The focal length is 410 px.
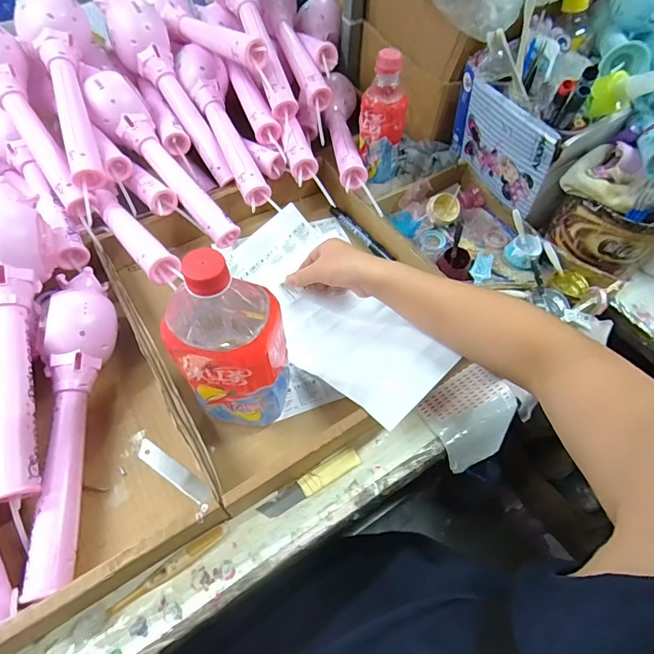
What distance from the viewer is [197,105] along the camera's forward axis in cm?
59.3

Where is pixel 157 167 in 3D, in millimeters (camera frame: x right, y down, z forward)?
(-224, -211, 545)

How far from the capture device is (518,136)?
516mm

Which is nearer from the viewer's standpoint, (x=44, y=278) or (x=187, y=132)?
(x=44, y=278)

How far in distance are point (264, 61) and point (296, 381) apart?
41.6 cm

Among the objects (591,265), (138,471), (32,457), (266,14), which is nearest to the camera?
(32,457)

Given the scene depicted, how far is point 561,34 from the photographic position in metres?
0.520

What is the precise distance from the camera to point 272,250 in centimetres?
56.6

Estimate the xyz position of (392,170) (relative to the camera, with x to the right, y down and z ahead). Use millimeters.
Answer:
(95, -226, 597)

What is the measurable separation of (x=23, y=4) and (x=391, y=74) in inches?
18.37

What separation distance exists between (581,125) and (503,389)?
31.8 cm

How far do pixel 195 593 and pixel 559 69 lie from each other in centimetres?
70.1

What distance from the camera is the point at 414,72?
623mm

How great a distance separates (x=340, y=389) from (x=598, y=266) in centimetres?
39.0

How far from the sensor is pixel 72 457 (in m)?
0.383

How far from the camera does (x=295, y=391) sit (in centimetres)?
46.8

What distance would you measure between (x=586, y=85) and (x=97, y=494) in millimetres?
638

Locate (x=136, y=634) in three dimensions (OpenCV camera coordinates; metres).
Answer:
(-0.160, 0.258, 0.347)

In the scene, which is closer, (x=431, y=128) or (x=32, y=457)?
(x=32, y=457)

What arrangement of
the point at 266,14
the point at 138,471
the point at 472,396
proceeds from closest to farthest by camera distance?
the point at 138,471
the point at 472,396
the point at 266,14

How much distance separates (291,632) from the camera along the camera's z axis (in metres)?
0.438

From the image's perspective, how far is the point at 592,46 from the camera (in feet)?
1.828

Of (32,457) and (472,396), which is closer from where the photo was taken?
(32,457)
